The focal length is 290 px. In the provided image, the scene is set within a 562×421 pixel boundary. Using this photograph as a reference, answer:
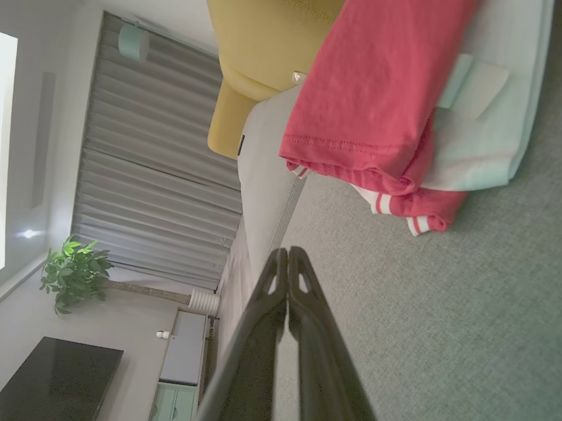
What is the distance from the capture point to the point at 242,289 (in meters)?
2.581

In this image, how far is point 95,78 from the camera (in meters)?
3.407

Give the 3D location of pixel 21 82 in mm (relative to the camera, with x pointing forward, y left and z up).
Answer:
(2713, 2417, 1202)

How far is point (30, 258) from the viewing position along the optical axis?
3565mm

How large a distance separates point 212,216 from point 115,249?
1435mm

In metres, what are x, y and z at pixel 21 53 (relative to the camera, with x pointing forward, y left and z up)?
(2.614, 2.327, 1.415)

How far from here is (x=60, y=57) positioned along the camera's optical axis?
3117 millimetres

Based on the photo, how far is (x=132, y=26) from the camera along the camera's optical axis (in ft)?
9.750

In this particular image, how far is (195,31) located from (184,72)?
1008 millimetres

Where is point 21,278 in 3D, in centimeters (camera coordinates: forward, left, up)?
(323.4, 300.4, -78.6)

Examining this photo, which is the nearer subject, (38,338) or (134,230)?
(38,338)

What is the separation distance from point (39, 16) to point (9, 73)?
2.119 feet

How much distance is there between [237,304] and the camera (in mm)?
2591

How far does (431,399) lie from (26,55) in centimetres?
381.6

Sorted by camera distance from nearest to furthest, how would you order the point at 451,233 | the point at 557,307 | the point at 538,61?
the point at 557,307 < the point at 538,61 < the point at 451,233

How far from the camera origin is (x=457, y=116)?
0.149 m

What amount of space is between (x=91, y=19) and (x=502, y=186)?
420.8cm

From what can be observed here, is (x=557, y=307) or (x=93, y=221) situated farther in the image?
(x=93, y=221)

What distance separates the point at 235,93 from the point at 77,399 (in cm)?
290.6

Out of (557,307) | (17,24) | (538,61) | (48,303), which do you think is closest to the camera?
(557,307)

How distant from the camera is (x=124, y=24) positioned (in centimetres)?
301.4

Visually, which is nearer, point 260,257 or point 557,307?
point 557,307

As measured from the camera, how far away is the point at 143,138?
12.063ft
